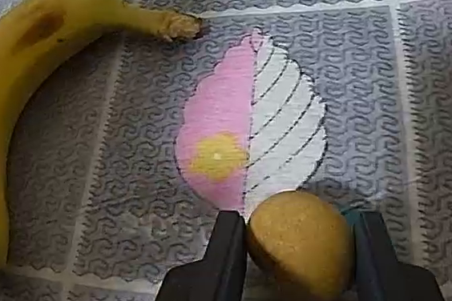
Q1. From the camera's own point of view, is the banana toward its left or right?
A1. Left.

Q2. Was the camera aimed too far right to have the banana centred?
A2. Yes.

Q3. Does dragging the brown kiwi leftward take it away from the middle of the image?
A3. No.

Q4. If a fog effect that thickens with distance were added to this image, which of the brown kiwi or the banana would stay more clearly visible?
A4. The brown kiwi.

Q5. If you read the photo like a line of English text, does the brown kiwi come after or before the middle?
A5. After.

